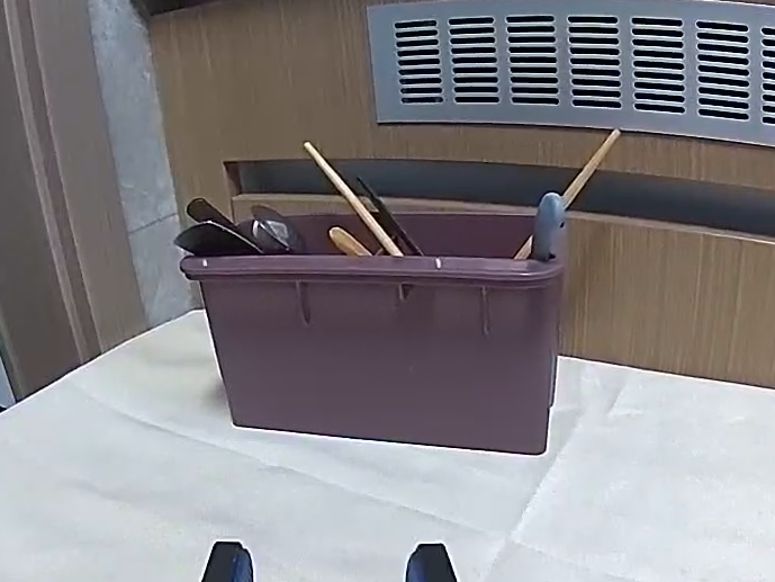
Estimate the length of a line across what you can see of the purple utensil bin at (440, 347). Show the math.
Actual span ~ 18.0 cm
Edges: (206, 309), (557, 336)
Apparent span = sqrt((557 - 206)**2 + (336 - 309)**2) = 352 px
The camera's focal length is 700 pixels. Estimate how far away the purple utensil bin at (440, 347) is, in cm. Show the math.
Distance from the camera = focal length * actual span / apparent span = 700 * 18.0 / 352 = 35.8 cm
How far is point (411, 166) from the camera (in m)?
0.45
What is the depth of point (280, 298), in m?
0.35
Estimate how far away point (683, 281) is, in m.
0.38
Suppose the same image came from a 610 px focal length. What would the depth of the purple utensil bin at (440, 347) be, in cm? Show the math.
Distance from the camera = focal length * actual span / apparent span = 610 * 18.0 / 352 = 31.2 cm
